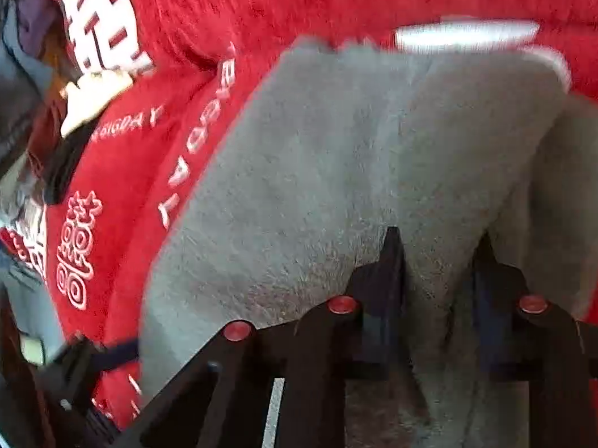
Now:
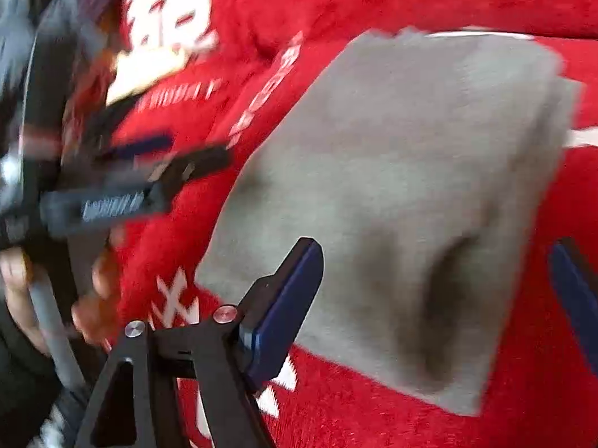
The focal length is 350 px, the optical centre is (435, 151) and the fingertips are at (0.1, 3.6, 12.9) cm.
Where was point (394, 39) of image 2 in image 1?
[330, 54]
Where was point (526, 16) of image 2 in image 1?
[536, 4]
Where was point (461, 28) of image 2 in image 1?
[437, 23]
